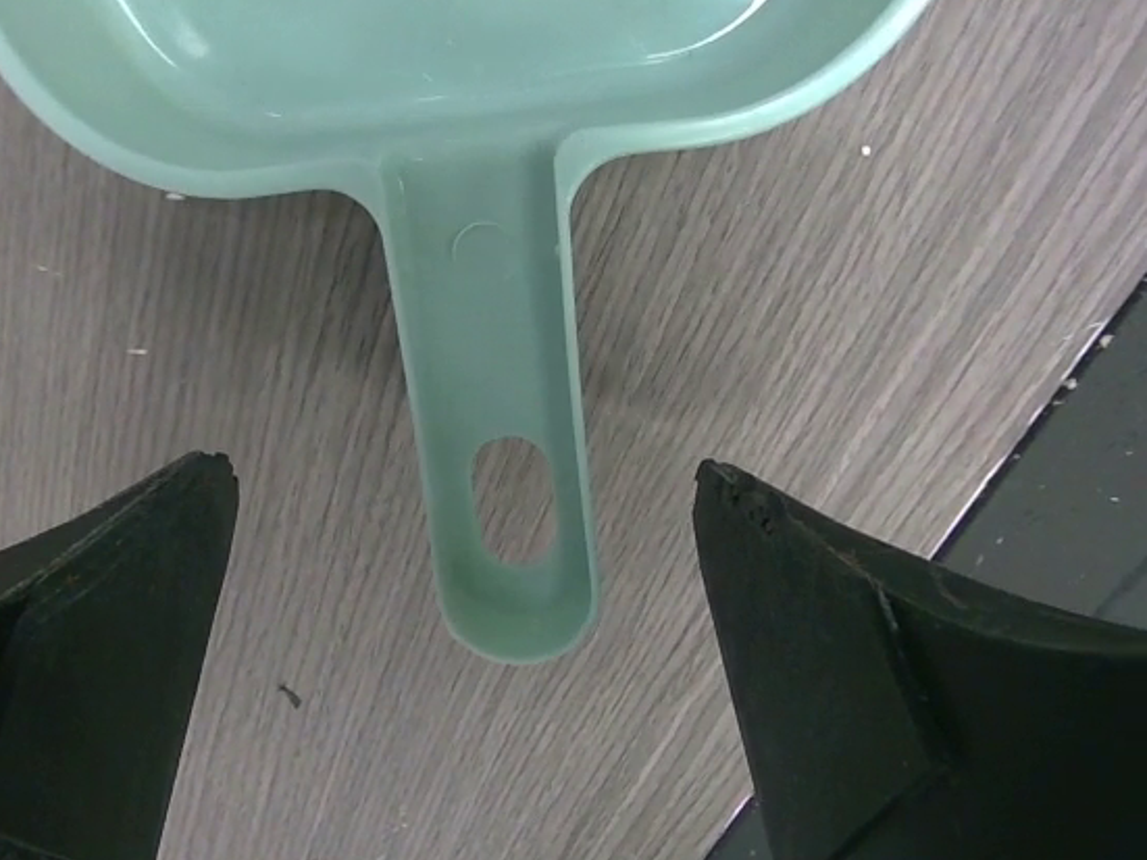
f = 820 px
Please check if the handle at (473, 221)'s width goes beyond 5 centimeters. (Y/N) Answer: N
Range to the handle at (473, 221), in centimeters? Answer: 11.5 centimeters
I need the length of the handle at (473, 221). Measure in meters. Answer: 0.077 meters
